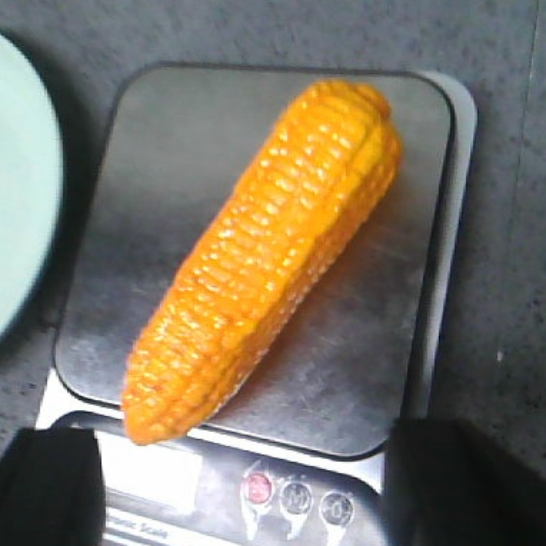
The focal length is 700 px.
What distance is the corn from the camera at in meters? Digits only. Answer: 0.216
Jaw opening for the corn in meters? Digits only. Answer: 0.038
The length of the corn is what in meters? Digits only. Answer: 0.139
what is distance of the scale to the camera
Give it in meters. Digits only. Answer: 0.258
